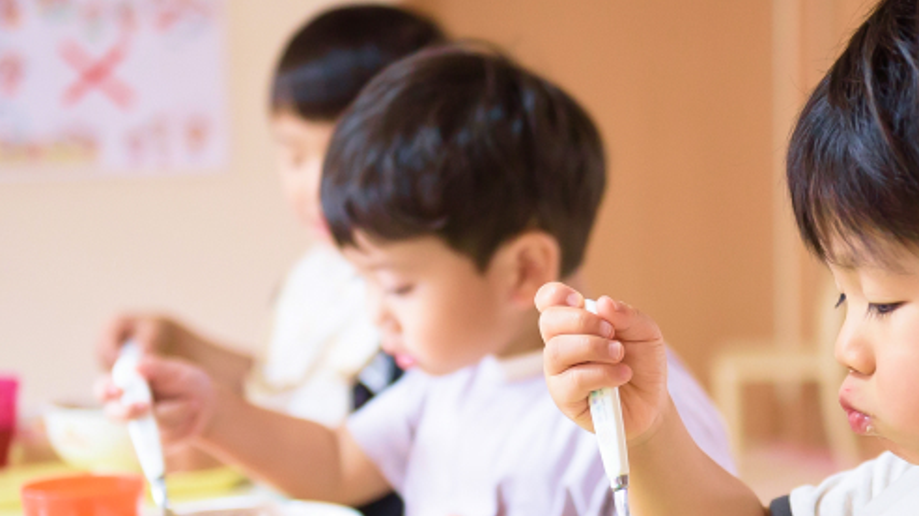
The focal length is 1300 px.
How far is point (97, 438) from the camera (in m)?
1.490
